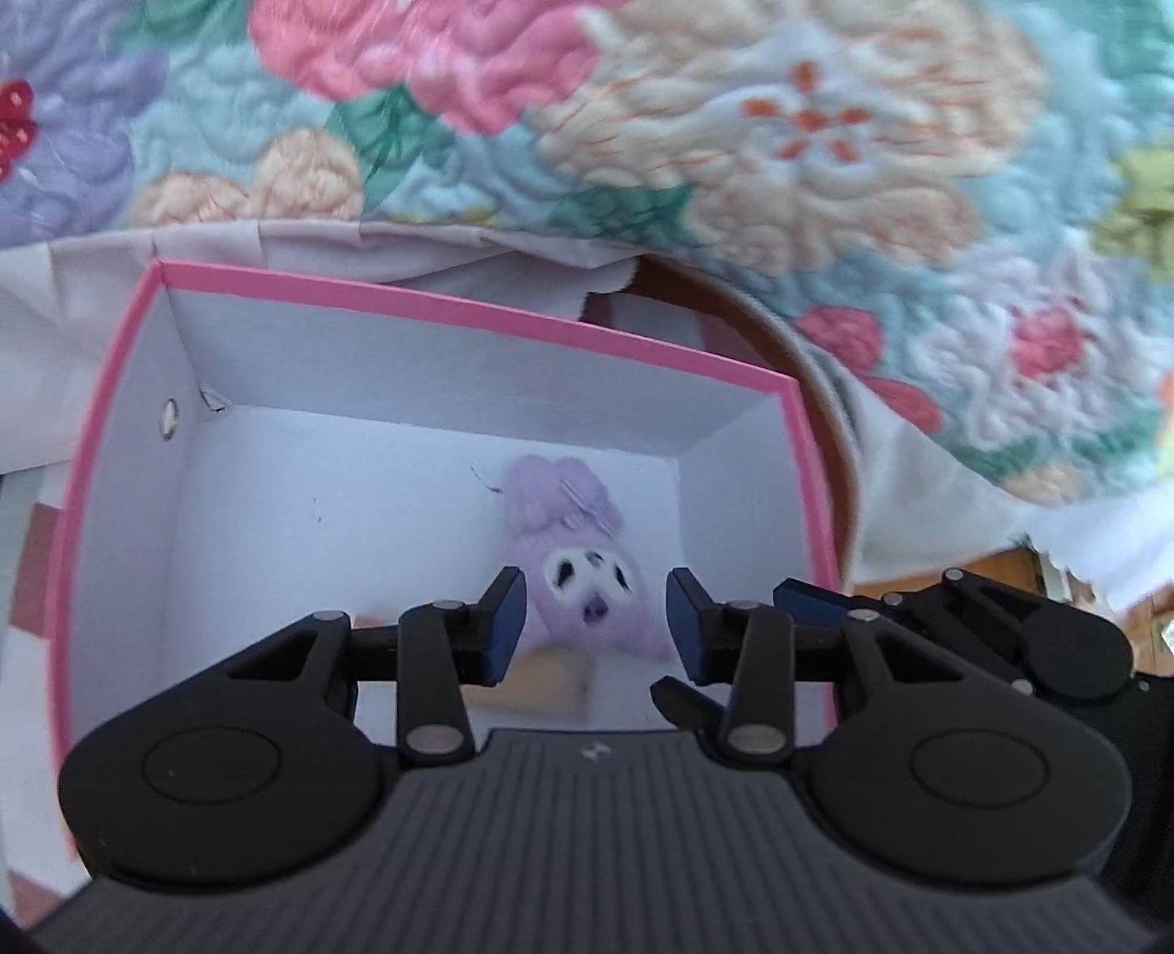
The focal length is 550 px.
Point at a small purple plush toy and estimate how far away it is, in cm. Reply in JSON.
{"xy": [585, 588], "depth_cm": 24.1}
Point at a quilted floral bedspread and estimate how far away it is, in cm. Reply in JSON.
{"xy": [943, 187], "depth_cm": 14.2}
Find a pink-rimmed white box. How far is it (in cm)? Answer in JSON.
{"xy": [291, 445], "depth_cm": 24.5}
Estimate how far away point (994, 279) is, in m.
0.172
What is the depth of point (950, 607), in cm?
15.6
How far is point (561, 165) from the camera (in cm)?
17.9
